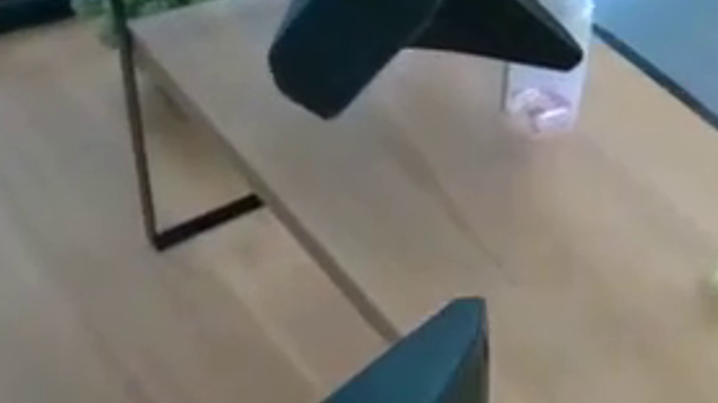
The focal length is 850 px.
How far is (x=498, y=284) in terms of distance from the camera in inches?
12.06

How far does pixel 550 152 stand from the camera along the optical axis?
356 millimetres

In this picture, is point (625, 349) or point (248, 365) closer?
point (625, 349)

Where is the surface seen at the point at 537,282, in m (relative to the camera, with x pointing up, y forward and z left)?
(-0.030, 0.308, -0.066)

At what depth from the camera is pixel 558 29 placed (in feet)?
1.025

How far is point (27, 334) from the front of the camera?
453 millimetres

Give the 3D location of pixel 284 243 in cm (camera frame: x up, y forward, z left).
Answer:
(-2.4, 50.4, 3.9)

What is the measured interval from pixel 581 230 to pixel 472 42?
0.282 feet

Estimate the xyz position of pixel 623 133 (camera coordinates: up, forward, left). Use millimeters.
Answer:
(31, 369, -120)

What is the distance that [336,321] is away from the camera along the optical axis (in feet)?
1.538

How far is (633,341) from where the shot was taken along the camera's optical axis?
29.2 cm

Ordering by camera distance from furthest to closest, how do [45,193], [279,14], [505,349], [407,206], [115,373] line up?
1. [45,193]
2. [115,373]
3. [279,14]
4. [407,206]
5. [505,349]

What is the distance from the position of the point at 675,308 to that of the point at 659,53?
197.1 centimetres

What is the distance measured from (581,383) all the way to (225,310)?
23.7 centimetres

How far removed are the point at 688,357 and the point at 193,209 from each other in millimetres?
312

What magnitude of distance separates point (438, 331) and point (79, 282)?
411 mm

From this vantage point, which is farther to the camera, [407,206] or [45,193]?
[45,193]

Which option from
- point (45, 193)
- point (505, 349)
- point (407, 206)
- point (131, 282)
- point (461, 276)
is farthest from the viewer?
point (45, 193)

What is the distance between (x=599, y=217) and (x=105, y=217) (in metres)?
0.290

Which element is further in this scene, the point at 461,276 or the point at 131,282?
the point at 131,282

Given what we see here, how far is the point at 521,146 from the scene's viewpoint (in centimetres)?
35.8

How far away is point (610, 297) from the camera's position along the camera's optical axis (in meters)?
0.305

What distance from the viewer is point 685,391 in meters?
0.278
